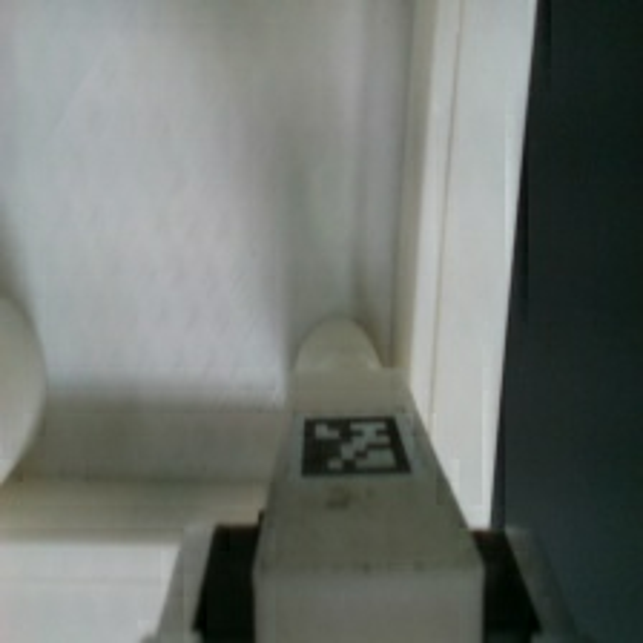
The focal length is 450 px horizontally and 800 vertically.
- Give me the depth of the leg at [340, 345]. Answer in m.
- It's about 0.139 m away.
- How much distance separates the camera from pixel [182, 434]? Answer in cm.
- Depth: 15.4 cm.
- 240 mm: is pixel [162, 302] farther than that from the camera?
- No.
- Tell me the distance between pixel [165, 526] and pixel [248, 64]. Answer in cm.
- About 8.4 cm apart.
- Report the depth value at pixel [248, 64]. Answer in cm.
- Close to 14.2 cm.
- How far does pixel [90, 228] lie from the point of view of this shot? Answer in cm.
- About 14.4 cm.
